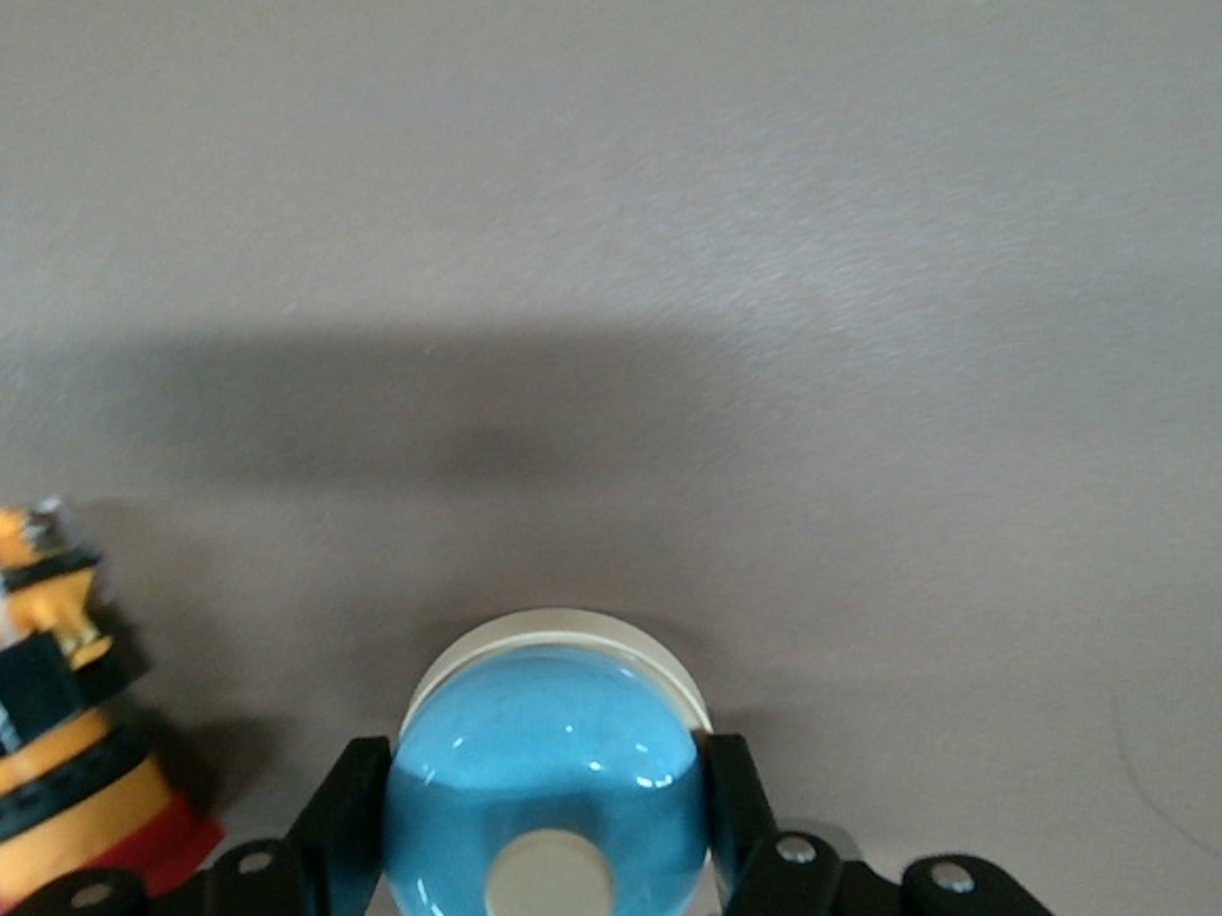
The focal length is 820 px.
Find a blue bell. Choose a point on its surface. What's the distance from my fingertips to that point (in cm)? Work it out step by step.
Where the fingertips would meet: at (546, 771), depth ~ 16.4 cm
Blue bell: at (545, 788), depth ~ 12.8 cm
Forward = object depth - fingertip depth = 12.8 - 16.4 = -3.6 cm
Right of the fingertips ~ 0.2 cm
Down from the fingertips ~ -1.1 cm
Distance = sqrt(forward**2 + right**2 + down**2) = sqrt((-3.6)**2 + 0.2**2 + (-1.1)**2) = 3.8 cm
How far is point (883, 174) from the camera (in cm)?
14.6
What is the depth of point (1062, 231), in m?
0.148
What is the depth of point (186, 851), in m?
0.148
